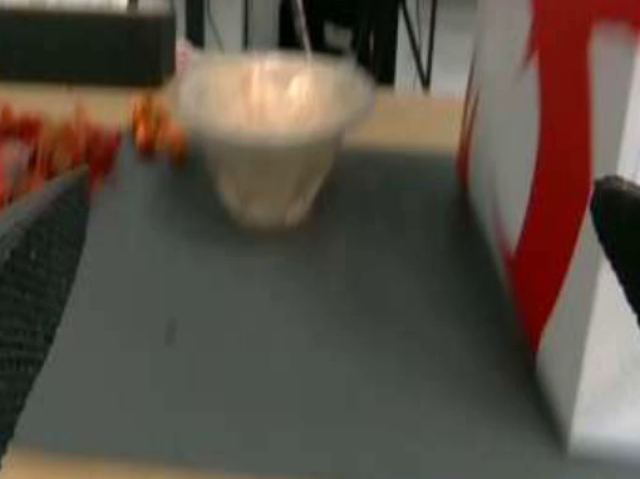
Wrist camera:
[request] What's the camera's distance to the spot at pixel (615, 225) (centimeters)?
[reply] Its depth is about 11.6 cm.
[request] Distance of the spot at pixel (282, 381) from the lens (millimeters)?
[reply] About 299 mm from the camera.
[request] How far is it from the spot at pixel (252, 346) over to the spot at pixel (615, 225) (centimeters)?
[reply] Close to 22.9 cm.
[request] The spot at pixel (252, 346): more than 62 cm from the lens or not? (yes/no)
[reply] No
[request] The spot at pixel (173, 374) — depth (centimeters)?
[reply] It's roughly 30.0 cm from the lens.
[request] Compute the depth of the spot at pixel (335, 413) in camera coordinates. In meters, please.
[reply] The spot at pixel (335, 413) sits about 0.282 m away.
